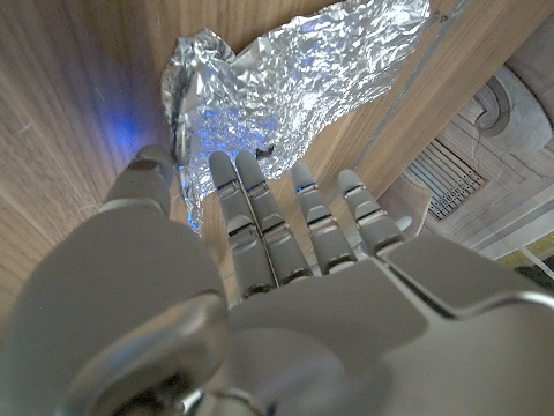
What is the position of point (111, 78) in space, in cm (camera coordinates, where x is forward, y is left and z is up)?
(12.6, 8.2, 5.9)

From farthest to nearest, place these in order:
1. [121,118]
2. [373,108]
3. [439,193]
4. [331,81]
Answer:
1. [439,193]
2. [373,108]
3. [331,81]
4. [121,118]

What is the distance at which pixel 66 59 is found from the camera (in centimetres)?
11.0

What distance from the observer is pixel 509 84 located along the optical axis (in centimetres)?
44.9

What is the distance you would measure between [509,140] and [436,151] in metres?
0.123

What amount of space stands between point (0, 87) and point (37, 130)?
22 millimetres

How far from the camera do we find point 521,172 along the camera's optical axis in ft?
1.559

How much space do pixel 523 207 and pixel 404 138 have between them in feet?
0.877

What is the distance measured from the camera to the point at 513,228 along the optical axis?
514 millimetres

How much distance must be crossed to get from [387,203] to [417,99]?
408mm

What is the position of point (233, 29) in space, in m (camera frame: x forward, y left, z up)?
(0.142, 0.024, 0.089)

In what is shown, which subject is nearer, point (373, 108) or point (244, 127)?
point (244, 127)

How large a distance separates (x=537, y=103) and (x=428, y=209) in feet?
0.871

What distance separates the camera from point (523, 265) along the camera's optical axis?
0.523 meters

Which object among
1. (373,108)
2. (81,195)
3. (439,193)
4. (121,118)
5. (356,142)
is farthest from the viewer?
(439,193)

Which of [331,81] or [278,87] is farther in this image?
[331,81]

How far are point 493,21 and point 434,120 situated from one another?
0.558 ft

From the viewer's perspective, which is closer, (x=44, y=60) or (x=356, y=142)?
(x=44, y=60)

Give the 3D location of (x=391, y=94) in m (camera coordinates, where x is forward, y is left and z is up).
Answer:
(0.299, -0.129, 0.118)

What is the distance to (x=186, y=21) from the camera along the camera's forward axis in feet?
0.414

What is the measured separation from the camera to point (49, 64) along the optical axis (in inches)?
4.25

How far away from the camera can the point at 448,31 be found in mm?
267

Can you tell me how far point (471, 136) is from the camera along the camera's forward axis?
0.517 m
